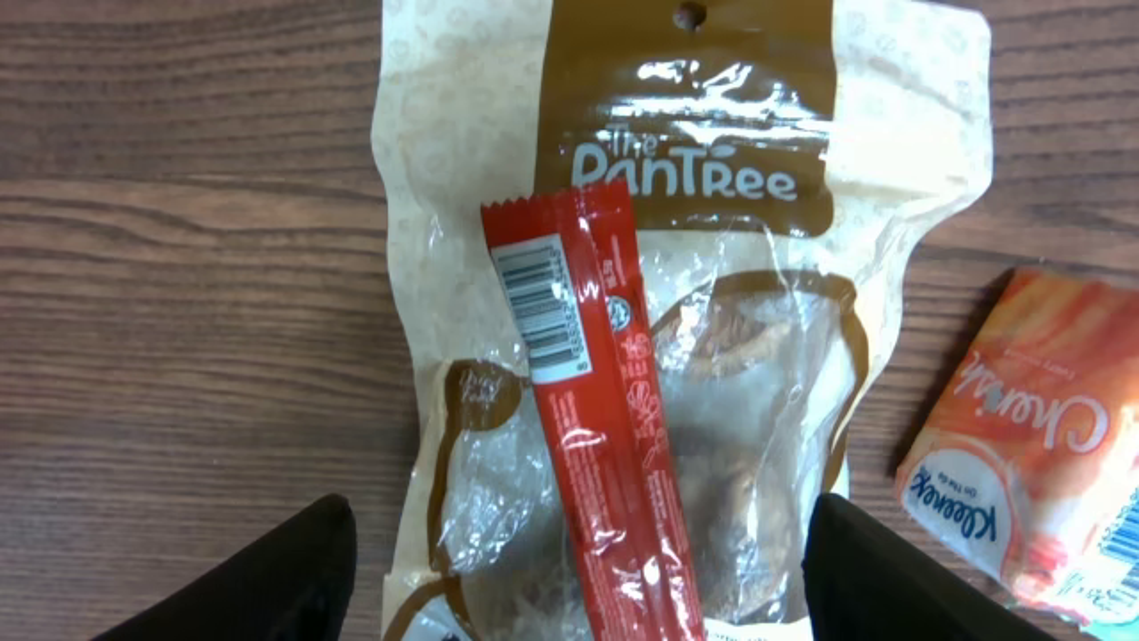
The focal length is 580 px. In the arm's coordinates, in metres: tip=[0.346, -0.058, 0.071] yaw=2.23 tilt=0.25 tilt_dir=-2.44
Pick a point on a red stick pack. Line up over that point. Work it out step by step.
Red stick pack: pixel (595, 380)
Going straight down, the gripper lands at: (569, 426)
Gap right in the image ≈ 0.005 m
Gap up in the image ≈ 0.011 m
Image right, in the arm's axes = (cos(yaw), sin(yaw)) = (cos(2.23), sin(2.23)) = (-0.612, 0.790)
Image up, in the arm's axes = (-sin(yaw), cos(yaw)) = (-0.790, -0.612)
Move = gap right × image right + gap up × image up = 0.005 × (-0.612, 0.790) + 0.011 × (-0.790, -0.612) = (-0.012, -0.003) m
Goal = tip + move = (0.346, -0.058) + (-0.012, -0.003) = (0.334, -0.061) m
Distance to move = √((-0.012)² + (-0.003)²) = 0.012 m
Lined up already (within 0.02 m)? 0.012 < 0.02, so yes
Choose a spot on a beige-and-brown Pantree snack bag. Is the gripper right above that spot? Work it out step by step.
Beige-and-brown Pantree snack bag: pixel (780, 116)
Going straight down, the gripper lands at: (569, 426)
Gap right in the image ≈ 0.049 m
Gap up in the image ≈ 0.072 m
Image right, in the arm's axes = (cos(yaw), sin(yaw)) = (cos(2.23), sin(2.23)) = (-0.612, 0.790)
Image up, in the arm's axes = (-sin(yaw), cos(yaw)) = (-0.790, -0.612)
Move = gap right × image right + gap up × image up = 0.049 × (-0.612, 0.790) + 0.072 × (-0.790, -0.612) = (-0.087, -0.005) m
Goal = tip + move = (0.346, -0.058) + (-0.087, -0.005) = (0.259, -0.063) m
Distance to move = √((-0.087)² + (-0.005)²) = 0.087 m
Lined up (within 0.02 m)? 0.087 ≥ 0.02, so no
